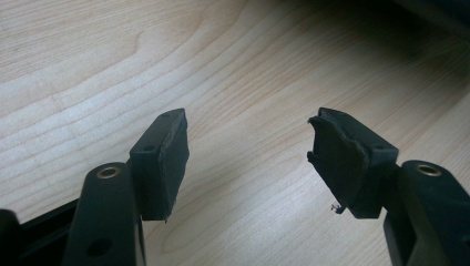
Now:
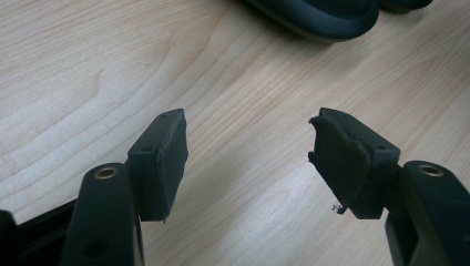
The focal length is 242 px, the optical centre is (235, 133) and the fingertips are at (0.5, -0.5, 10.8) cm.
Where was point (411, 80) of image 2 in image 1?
[422, 74]
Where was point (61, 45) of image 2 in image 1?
[108, 7]
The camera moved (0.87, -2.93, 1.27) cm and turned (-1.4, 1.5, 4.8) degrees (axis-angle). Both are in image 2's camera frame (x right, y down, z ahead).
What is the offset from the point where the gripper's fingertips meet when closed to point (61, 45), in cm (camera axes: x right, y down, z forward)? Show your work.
Same point in image 1: (108, 7)
Lens distortion: small
With the camera's turn undone = (108, 7) rotated by (1.4, -1.5, -4.8) degrees = (87, 9)
Parallax in y = 9 − 45 = -36 px
Pixels from centre = 9 − 133 = -124 px
Depth = (focal length × move down − pixels from centre × move ahead) / parallax = (242 × (-2.93) − (-124) × 1.27) / (-36) = (-709.06 − (-157.48)) / (-36) = -551.58 / (-36) = 15.3 cm
Right of the camera = (x − centre x) × depth / focal length = (61 − 235) × 15.3 / 242 = -11.0 cm
Down from the camera = (y − centre y) × depth / focal length = (45 − 133) × 15.3 / 242 = -5.6 cm
Offset = (right, down, depth) − fingertips = (-11.0, -5.6, 15.3) − (0.5, -0.5, 10.8) = (-11.5, -5.1, 4.5) cm
Between the fingers? no
